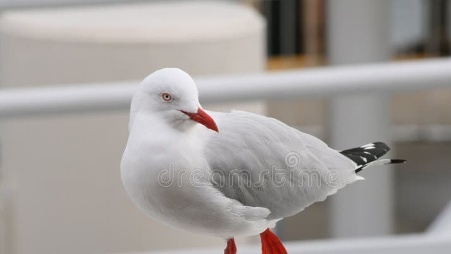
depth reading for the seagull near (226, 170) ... 1.20 m
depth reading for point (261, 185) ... 1.21 m
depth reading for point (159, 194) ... 1.16 m
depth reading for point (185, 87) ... 1.13 m
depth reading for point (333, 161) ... 1.22 m
